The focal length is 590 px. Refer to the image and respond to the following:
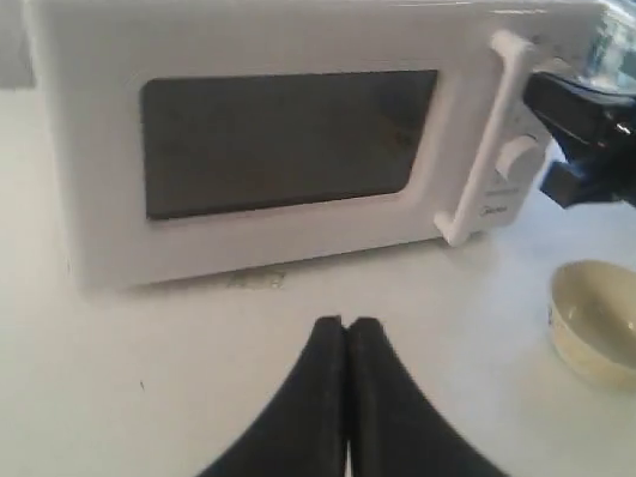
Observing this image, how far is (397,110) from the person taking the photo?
0.446 m

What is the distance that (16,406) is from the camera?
0.419 meters

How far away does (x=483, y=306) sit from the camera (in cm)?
55.6

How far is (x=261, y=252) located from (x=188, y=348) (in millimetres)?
95

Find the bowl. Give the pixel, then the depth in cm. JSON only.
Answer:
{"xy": [623, 322], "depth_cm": 51.7}

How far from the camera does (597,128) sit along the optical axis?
341 mm

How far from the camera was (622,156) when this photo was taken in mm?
331

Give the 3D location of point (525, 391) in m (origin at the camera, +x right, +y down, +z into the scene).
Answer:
(0.168, 0.123, 0.484)

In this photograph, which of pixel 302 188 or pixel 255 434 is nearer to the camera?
pixel 255 434

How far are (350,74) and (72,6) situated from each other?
0.178 metres

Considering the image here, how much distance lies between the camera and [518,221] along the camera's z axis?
27.09 inches

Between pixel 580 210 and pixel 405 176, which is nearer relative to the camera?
pixel 405 176

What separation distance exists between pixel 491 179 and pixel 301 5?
254 mm

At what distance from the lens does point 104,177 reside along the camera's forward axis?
0.394 m

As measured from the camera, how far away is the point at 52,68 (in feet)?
1.087

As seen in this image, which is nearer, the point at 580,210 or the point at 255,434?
the point at 255,434

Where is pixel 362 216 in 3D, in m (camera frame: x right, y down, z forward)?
(0.039, -0.019, 0.515)

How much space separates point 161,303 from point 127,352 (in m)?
0.056
